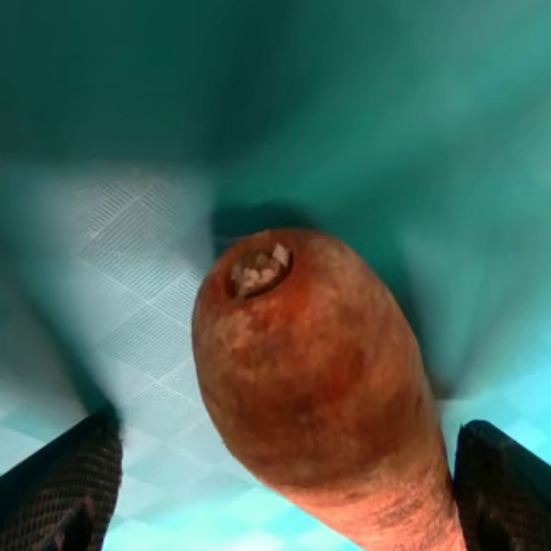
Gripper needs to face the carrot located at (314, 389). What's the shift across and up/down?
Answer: Depth aside, aligning with the carrot located at (314, 389) needs a move of 0.2 inches to the right and 1.1 inches up.
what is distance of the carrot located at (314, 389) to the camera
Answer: The depth of the carrot located at (314, 389) is 2.6 inches.
